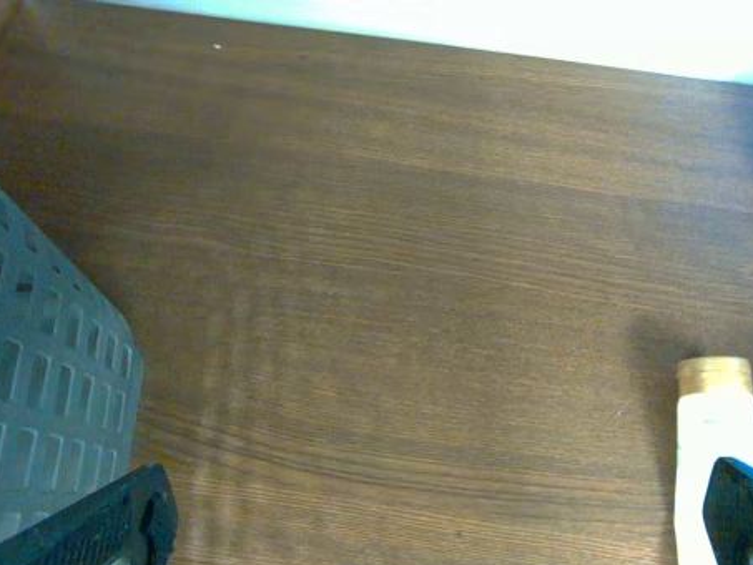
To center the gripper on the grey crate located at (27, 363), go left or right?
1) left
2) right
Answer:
1
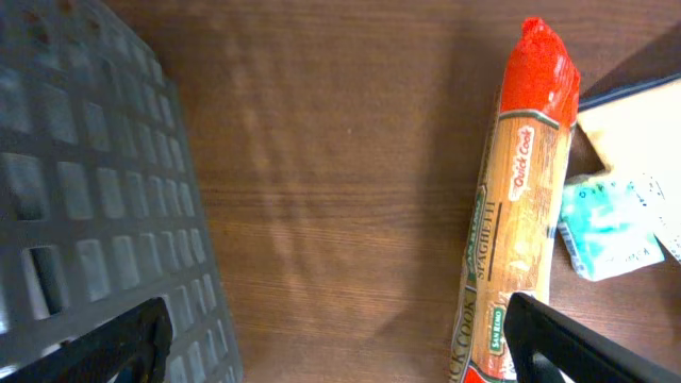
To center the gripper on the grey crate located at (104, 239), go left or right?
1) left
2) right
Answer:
1
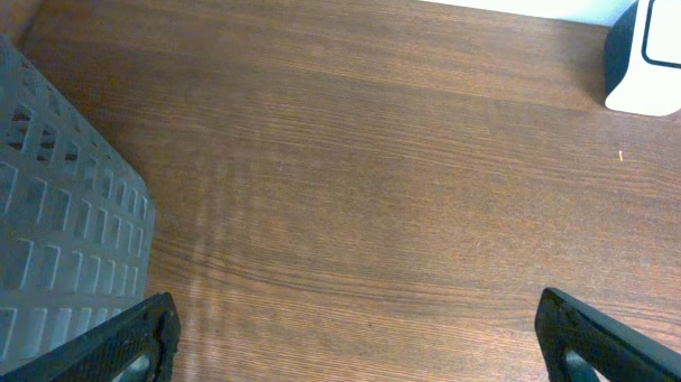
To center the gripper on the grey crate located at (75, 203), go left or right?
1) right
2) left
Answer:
2
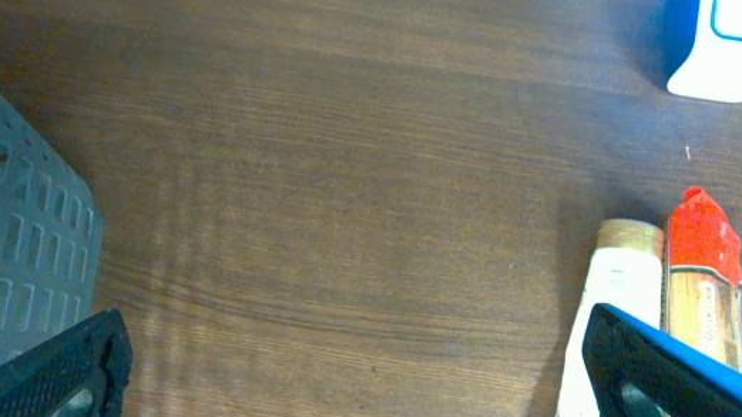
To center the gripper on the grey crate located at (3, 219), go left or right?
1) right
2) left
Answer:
2
